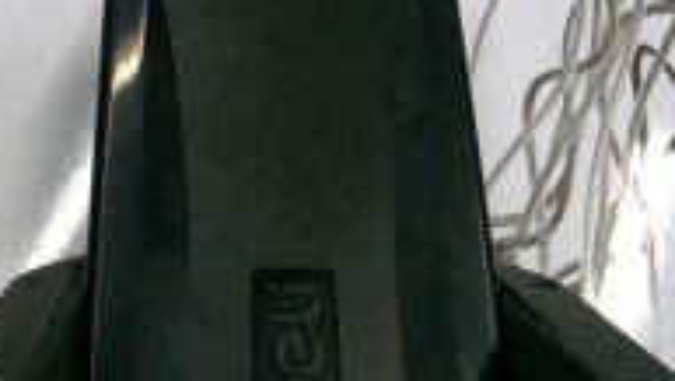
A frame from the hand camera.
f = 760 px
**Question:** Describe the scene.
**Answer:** A large black object with raised lettering fills the middle of the view, with dark gripper parts at the lower left and right. Behind it is a pale, shiny surface with bright reflections. Tangled thin grey lines or strands show on the right.

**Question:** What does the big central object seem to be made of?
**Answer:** It seems to be made of black plastic.

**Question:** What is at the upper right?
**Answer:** Tangled thin grey lines or strands

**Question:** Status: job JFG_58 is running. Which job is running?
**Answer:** JFG_58

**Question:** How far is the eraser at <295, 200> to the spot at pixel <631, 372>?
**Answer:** 3.7 centimetres

